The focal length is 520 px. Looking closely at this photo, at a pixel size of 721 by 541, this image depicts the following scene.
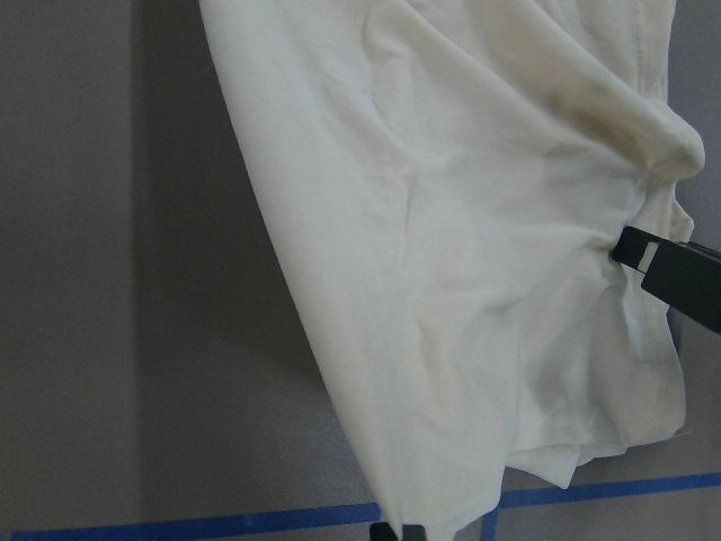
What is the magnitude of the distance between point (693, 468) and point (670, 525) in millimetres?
43

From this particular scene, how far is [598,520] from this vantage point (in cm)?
33.3

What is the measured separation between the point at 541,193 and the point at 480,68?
74mm

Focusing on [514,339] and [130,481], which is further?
[514,339]

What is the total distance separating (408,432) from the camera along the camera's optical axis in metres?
0.20

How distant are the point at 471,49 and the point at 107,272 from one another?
0.20 meters

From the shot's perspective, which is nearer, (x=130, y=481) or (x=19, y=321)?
(x=19, y=321)

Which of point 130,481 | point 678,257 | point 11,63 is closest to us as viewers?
point 11,63

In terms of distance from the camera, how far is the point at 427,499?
185 millimetres

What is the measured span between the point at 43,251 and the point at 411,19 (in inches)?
7.61

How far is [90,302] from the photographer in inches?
8.50

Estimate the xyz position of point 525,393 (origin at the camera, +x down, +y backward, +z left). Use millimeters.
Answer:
(65, -282, -88)

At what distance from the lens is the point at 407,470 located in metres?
0.17

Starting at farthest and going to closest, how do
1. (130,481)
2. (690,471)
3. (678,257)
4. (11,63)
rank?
(690,471) > (678,257) > (130,481) > (11,63)

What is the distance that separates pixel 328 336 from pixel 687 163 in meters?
0.25

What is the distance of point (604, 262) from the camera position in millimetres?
303

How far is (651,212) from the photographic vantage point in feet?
1.02

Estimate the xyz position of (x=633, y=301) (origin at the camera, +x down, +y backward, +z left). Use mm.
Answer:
(16, -310, -161)

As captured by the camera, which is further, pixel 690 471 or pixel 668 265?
pixel 690 471

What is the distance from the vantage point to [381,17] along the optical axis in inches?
9.63

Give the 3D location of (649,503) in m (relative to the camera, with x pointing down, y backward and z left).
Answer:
(0.154, -0.349, -0.193)

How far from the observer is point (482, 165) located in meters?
0.27

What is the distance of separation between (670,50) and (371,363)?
0.959 feet
